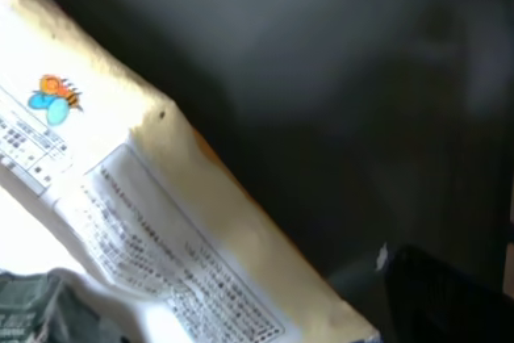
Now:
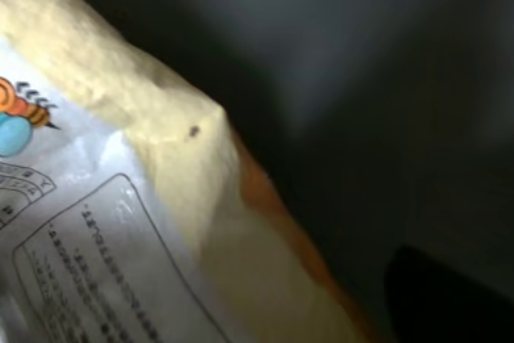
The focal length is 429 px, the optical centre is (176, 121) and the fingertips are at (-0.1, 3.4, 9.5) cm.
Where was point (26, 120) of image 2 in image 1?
[66, 100]
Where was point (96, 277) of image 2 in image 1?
[115, 207]
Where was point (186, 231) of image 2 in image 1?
[170, 178]
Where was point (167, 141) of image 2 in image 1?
[149, 119]
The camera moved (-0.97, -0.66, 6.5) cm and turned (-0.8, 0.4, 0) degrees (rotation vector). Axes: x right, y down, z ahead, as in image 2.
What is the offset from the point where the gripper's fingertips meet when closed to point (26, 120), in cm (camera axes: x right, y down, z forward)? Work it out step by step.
Same point in image 1: (66, 100)
Lens distortion: small
Corrected for the turn = (66, 100) rotated by (0.8, -0.4, 0) degrees = (63, 94)
Parallax in x = 63 - 26 = 37 px
Pixels from centre = 63 - 176 = -113 px
Depth = (focal length * move right - pixels from centre * move ahead) / parallax = (429 * (-0.97) - (-113) * 6.5) / 37 = (-416.13 - (-734.5)) / 37 = 318.37 / 37 = 8.6 cm
Right of the camera = (x - centre x) * depth / focal length = (26 - 176) * 8.6 / 429 = -3.0 cm
Down from the camera = (y - centre y) * depth / focal length = (120 - 121) * 8.6 / 429 = 0.0 cm
Offset = (right, down, depth) - fingertips = (-3.0, 0.0, 8.6) - (-0.1, 3.4, 9.5) = (-2.9, -3.4, -0.9) cm
Would the fingertips close on that exact spot? no
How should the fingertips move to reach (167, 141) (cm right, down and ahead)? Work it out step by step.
Same point in image 1: (149, 119)
Lens distortion: small
Corrected for the turn = (149, 119) rotated by (0.8, -0.4, 0) degrees = (146, 113)
Parallax in y = 113 - 141 = -28 px
Pixels from centre = 113 - 121 = -8 px
Depth = (focal length * move down - pixels from centre * move ahead) / parallax = (429 * (-0.66) - (-8) * 6.5) / (-28) = (-283.14 - (-52)) / (-28) = -231.14 / (-28) = 8.3 cm
Right of the camera = (x - centre x) * depth / focal length = (167 - 176) * 8.3 / 429 = -0.2 cm
Down from the camera = (y - centre y) * depth / focal length = (141 - 121) * 8.3 / 429 = 0.4 cm
Offset = (right, down, depth) - fingertips = (-0.2, 0.4, 8.3) - (-0.1, 3.4, 9.5) = (-0.1, -3.0, -1.2) cm
Would the fingertips close on that exact spot? no
